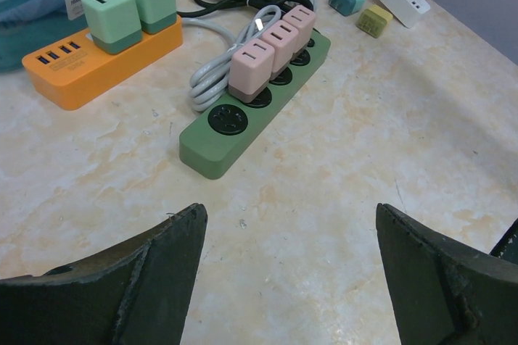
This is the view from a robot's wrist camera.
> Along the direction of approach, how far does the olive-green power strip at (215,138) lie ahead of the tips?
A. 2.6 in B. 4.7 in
B
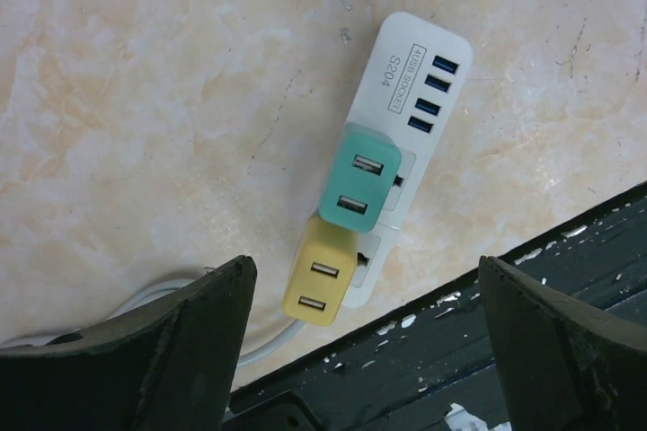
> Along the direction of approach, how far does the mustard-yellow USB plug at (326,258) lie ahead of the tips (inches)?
0.5 in
